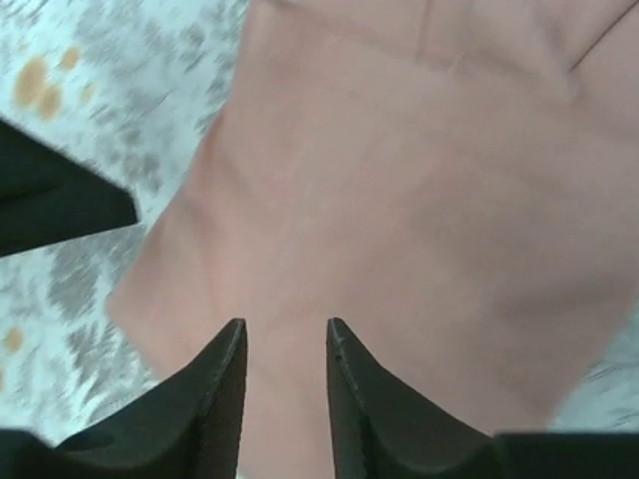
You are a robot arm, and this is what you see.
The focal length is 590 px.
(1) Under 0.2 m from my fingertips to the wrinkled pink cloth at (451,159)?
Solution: yes
